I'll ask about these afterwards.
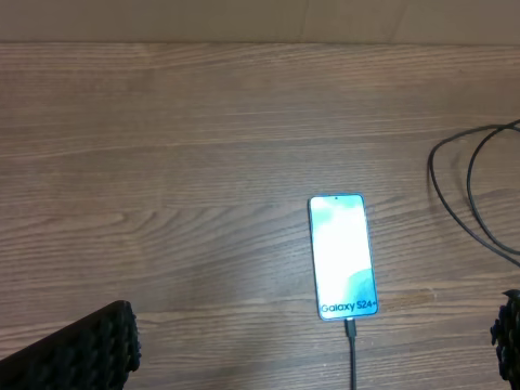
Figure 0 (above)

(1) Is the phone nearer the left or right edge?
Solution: right
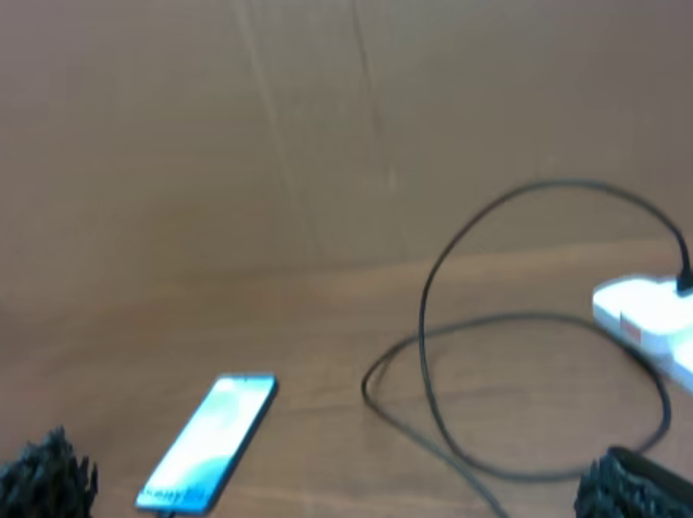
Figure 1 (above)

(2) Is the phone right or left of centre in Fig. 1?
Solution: left
